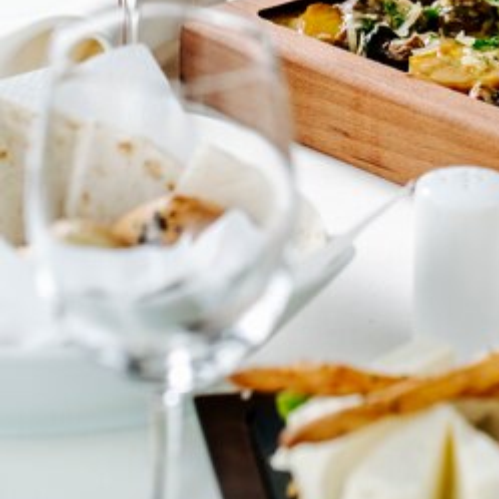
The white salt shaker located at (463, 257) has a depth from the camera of one hundred sixteen centimetres.
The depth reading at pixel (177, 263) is ninety-five centimetres.
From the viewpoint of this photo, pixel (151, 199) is ninety-nine centimetres away.
